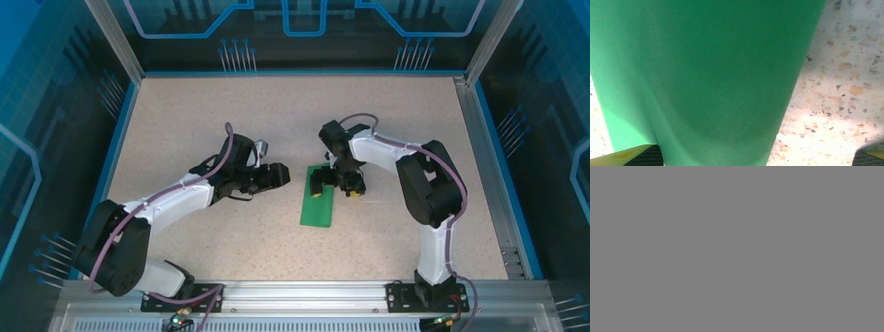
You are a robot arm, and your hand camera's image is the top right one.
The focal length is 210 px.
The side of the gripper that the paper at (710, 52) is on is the left.
